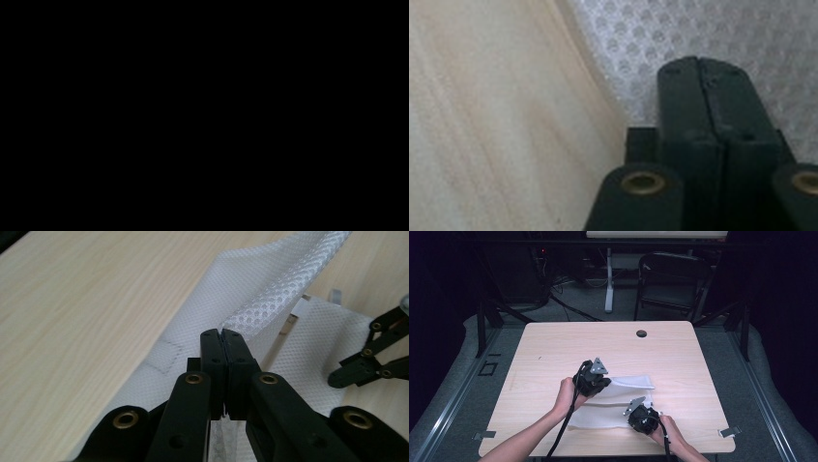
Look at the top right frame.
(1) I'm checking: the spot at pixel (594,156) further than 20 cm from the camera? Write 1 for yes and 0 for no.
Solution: 0
